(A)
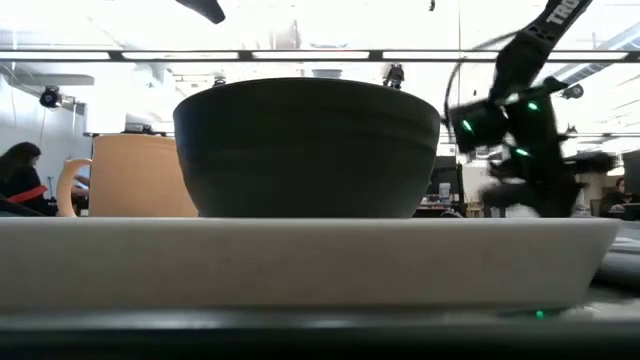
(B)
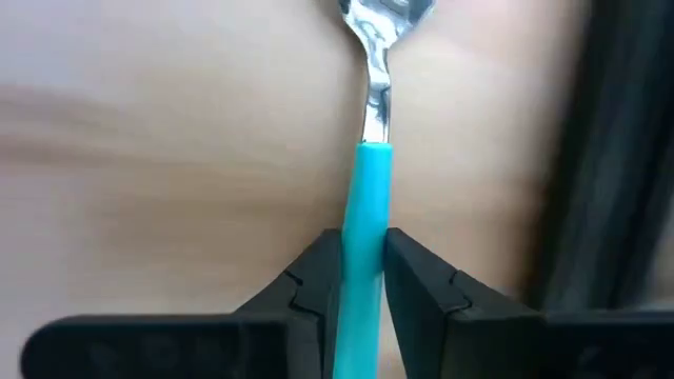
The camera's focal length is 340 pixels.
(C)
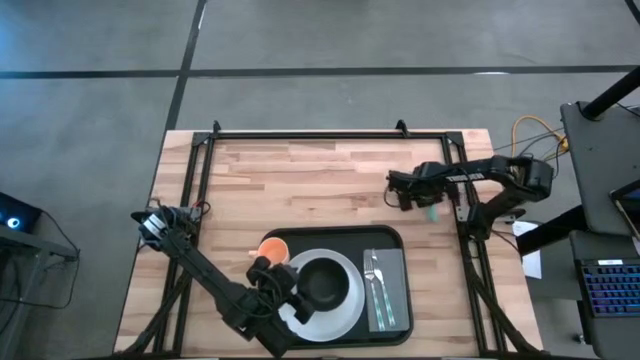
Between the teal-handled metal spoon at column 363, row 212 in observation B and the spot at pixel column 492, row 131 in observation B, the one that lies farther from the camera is the spot at pixel column 492, row 131 in observation B.
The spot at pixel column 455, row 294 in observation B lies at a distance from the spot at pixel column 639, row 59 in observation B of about 5 in.
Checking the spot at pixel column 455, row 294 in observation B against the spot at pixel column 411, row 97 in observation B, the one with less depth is the spot at pixel column 455, row 294 in observation B.
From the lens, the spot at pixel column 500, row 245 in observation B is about 5 in away.
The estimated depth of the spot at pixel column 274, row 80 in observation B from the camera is 4 in.
